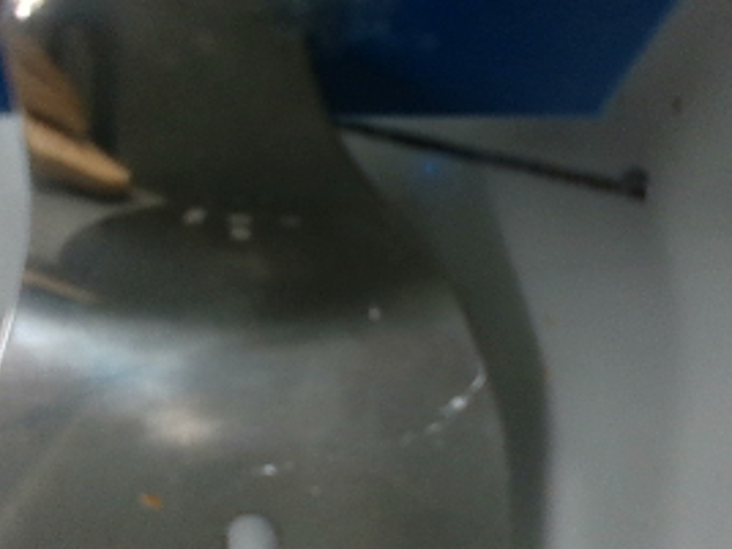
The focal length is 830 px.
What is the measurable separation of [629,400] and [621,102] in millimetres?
31

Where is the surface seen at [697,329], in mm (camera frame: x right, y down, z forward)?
(35, 6, 86)

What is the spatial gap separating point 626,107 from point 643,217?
0.036ft

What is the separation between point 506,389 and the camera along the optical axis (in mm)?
88

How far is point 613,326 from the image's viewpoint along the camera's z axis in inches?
3.41

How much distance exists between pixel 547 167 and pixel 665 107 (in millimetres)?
13

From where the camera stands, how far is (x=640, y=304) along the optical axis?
86 mm

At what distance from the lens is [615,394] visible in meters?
0.088

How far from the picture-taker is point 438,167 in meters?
0.084

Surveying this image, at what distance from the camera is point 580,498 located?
90mm

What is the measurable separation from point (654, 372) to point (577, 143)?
26 millimetres

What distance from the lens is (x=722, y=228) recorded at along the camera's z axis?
84 mm

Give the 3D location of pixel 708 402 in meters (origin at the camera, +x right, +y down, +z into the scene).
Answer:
(0.036, 0.014, 0.088)

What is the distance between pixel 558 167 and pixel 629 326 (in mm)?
18

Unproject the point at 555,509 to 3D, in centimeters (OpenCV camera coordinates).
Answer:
(2.1, 2.6, 9.1)

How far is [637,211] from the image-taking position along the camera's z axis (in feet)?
0.276

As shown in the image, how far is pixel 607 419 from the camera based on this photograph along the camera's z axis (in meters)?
0.088
